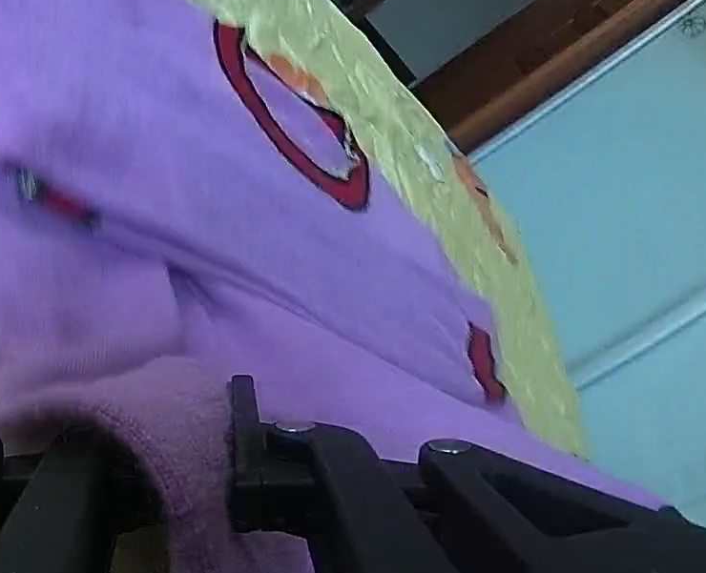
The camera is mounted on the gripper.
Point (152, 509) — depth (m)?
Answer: Looks like 0.098 m.
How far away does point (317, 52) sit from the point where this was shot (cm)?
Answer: Its depth is about 64.4 cm.
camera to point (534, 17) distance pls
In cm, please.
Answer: I'd say 270.8 cm.
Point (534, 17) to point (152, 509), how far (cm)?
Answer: I'd say 294.5 cm.
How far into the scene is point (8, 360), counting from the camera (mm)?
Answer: The depth is 178 mm.
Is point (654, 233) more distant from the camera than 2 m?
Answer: No
